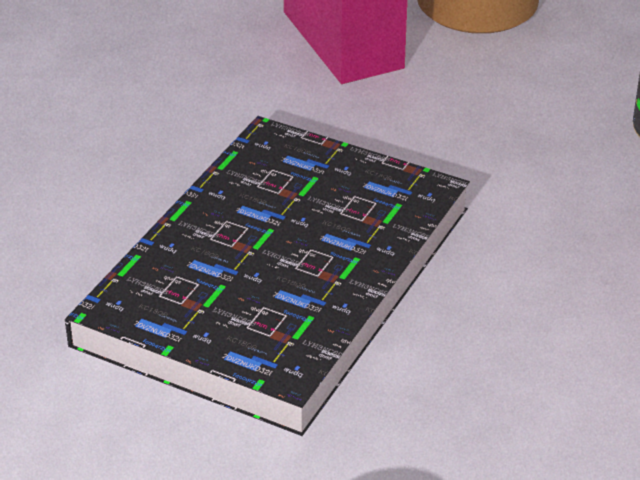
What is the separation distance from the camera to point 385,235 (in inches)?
39.38

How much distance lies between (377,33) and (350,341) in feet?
0.964

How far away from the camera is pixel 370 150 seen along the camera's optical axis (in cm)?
106.5

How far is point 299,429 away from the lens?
0.905 m

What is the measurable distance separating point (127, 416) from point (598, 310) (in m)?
0.281

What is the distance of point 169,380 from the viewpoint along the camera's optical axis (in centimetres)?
93.5

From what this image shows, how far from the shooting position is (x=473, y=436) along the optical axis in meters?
0.905

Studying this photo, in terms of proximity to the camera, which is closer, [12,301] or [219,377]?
[219,377]

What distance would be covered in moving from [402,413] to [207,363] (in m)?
0.110

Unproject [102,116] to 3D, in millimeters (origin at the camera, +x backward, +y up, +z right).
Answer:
(-1132, 83, -146)

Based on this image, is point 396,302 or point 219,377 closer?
point 219,377

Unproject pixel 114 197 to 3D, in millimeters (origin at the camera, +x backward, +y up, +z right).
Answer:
(-1064, 27, -130)

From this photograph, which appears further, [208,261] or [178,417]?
[208,261]

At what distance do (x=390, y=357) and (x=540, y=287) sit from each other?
4.29 inches

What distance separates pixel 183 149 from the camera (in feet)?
3.620

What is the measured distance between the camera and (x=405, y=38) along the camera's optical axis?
3.803 feet

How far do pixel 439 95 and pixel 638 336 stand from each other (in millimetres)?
262

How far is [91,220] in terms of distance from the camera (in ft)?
3.433

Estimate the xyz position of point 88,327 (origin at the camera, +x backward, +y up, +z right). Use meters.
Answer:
(-0.939, -0.049, -0.129)

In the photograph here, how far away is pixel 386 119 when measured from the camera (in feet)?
3.707

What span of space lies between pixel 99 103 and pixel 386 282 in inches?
11.15
